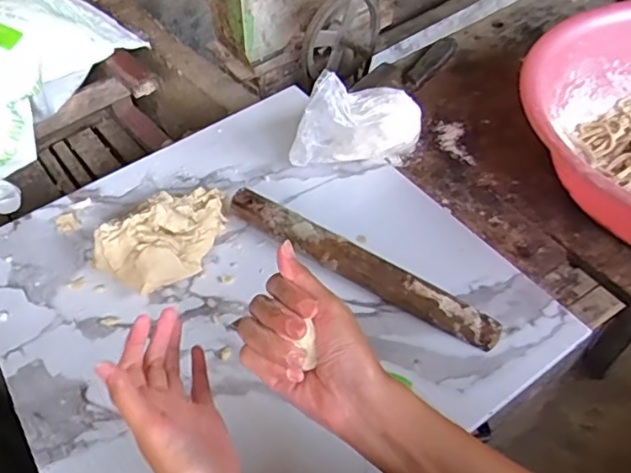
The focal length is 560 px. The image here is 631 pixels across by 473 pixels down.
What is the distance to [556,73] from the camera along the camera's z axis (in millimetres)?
719

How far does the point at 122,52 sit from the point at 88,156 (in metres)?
0.280

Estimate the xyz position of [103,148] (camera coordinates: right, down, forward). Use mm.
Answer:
(-504, -208, 1288)

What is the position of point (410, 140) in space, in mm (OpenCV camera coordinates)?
(116, -119, 708)

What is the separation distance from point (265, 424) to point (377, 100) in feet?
1.283

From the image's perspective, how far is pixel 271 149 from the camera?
74.2 cm

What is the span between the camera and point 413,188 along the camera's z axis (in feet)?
2.268

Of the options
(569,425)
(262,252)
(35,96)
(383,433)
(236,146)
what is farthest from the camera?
(569,425)

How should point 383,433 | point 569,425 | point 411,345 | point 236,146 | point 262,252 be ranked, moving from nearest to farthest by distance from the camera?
point 383,433, point 411,345, point 262,252, point 236,146, point 569,425

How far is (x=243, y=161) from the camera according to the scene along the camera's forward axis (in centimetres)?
72.8

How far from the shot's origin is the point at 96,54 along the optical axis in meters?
1.094

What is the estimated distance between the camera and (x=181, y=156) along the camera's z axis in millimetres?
737

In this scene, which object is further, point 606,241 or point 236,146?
point 236,146

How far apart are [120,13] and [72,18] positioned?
11.85 inches

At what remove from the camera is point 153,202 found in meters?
0.603

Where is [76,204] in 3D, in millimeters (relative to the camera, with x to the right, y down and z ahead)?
(-299, -39, 679)

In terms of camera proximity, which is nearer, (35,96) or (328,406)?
(328,406)

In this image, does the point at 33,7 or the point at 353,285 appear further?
the point at 33,7

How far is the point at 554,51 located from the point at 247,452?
573 mm

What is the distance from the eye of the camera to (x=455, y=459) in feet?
1.160

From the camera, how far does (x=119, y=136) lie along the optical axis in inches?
51.35

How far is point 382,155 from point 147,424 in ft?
1.548

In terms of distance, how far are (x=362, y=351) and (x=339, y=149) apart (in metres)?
0.382
